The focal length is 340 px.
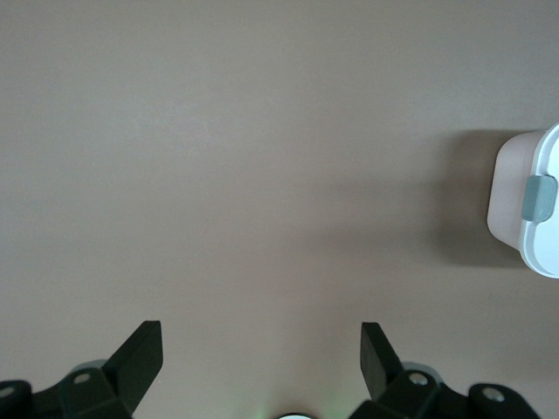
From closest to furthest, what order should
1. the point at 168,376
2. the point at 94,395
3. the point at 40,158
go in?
1. the point at 94,395
2. the point at 40,158
3. the point at 168,376

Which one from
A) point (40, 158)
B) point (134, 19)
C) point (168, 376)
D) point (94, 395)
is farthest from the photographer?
point (168, 376)

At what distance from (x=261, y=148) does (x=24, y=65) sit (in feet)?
1.418

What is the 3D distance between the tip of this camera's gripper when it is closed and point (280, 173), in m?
0.469

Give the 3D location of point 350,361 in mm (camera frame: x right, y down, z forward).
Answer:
(138, 301, 682)

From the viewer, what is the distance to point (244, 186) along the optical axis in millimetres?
618

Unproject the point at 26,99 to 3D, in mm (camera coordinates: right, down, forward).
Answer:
(-450, -201, 591)

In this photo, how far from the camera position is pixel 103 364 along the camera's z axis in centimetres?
11.8

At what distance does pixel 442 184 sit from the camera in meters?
0.615

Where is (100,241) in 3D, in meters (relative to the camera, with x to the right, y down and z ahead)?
(-0.344, 0.053, 0.638)

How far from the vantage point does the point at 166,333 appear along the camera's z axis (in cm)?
67.1

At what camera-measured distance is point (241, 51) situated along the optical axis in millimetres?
576

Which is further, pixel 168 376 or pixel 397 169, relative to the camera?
pixel 168 376

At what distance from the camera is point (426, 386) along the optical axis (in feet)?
0.328

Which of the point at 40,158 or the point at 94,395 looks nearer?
the point at 94,395

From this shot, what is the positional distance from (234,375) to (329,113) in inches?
21.56

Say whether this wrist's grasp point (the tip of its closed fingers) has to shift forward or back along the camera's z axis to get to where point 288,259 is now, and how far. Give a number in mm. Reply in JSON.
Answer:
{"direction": "forward", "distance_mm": 479}

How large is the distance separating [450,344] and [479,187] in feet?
1.040

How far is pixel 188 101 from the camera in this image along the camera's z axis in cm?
59.1

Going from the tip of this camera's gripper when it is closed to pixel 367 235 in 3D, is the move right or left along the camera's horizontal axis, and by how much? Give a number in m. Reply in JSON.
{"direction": "right", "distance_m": 0.169}

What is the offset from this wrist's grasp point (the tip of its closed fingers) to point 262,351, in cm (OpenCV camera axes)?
(-2.9, 21.5, 51.4)

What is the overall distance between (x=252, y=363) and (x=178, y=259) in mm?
259

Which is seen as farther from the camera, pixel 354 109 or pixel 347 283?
pixel 347 283

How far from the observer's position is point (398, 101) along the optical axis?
0.589m

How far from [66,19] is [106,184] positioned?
0.283m

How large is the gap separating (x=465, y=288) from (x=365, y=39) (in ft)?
1.628

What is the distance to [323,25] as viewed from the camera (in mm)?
567
